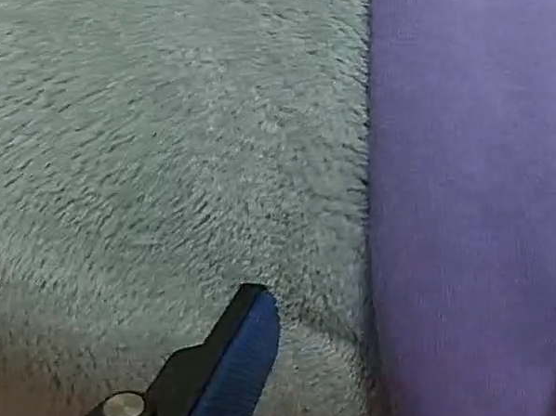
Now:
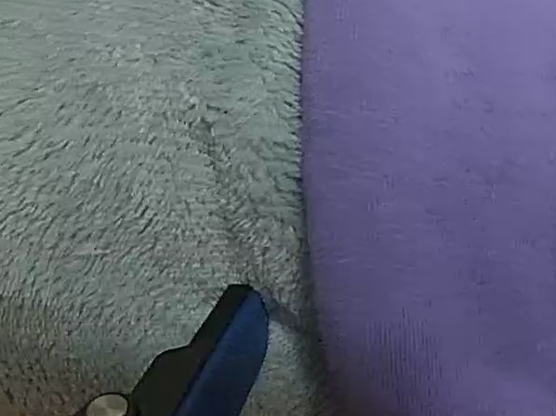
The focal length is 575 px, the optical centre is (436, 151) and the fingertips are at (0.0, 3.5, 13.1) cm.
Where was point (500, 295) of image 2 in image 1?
[544, 295]
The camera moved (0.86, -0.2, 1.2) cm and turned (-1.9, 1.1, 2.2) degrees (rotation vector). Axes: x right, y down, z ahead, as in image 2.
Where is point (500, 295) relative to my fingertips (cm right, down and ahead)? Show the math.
Same point in image 1: (544, 295)
Lens distortion: too large to triangulate
Depth: about 10.4 cm
Right of the camera = (x - centre x) * depth / focal length = (500 - 436) * 10.4 / 575 = 1.2 cm
Down from the camera = (y - centre y) * depth / focal length = (295 - 151) * 10.4 / 575 = 2.6 cm
From the fingertips = (right, down, depth) - fingertips = (1.2, 2.6, 10.4) - (0.0, 3.5, 13.1) = (1.2, -0.9, -2.7) cm
Would the fingertips close on that exact spot? maybe
